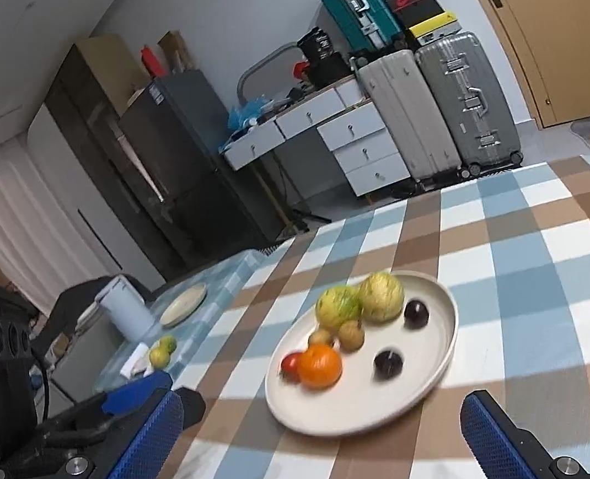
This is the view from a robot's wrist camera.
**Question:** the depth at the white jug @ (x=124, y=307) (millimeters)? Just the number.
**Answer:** 1106

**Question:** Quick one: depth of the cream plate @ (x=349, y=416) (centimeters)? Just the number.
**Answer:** 25.1

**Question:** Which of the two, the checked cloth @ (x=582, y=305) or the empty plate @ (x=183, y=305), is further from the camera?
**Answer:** empty plate

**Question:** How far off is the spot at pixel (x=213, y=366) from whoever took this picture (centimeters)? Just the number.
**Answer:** 46.0

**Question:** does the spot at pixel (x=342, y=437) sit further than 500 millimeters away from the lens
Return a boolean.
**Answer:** false

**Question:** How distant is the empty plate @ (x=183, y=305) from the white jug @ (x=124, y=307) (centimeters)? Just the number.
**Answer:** 26.7

